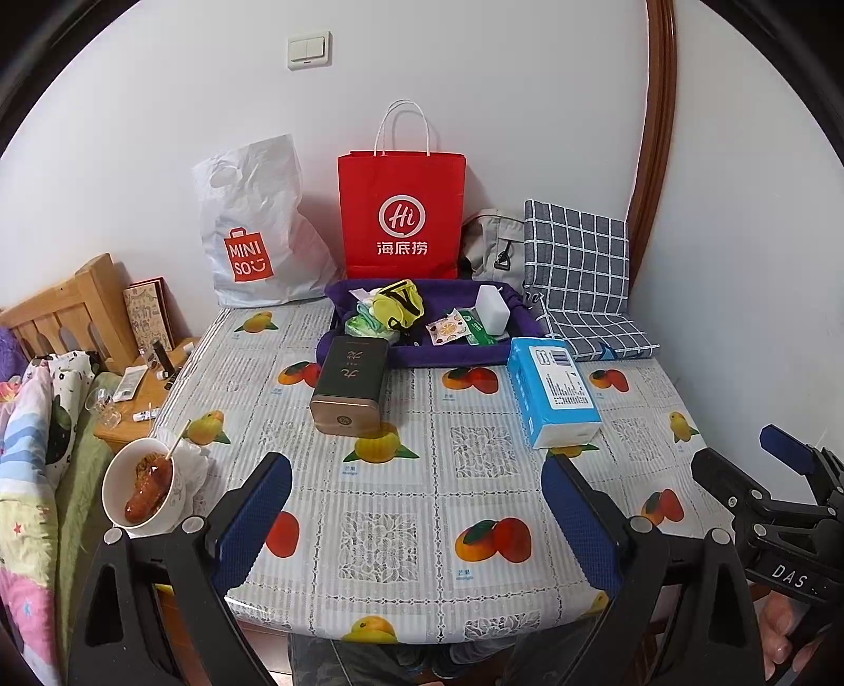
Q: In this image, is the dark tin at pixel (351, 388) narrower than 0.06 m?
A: Nope.
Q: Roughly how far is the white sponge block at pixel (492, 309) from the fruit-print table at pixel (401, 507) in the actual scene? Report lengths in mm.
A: 334 mm.
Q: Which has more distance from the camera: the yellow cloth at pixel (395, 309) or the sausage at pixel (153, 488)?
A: The yellow cloth.
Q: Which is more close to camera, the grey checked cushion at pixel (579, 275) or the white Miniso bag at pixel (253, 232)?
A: The white Miniso bag.
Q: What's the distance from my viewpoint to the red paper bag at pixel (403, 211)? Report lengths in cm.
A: 54.9 cm.
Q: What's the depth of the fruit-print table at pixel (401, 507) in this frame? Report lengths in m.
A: 0.330 m.
